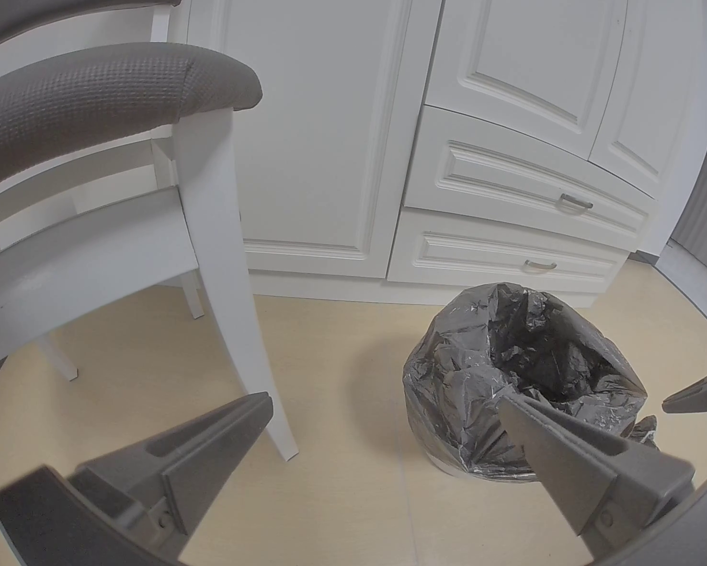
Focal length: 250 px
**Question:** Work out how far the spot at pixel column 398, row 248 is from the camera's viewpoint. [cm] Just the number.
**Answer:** 51.2

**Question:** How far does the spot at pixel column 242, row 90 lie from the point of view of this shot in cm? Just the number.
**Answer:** 7.9

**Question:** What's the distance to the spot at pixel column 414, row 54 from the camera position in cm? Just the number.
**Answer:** 28.8

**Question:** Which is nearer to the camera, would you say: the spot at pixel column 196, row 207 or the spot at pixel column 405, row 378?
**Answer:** spot at pixel column 196, row 207

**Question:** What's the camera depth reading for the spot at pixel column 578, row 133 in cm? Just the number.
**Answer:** 33.0

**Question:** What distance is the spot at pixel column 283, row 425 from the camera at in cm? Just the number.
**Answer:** 27.0

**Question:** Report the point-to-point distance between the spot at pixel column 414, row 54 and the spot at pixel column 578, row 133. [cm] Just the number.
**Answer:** 37.1

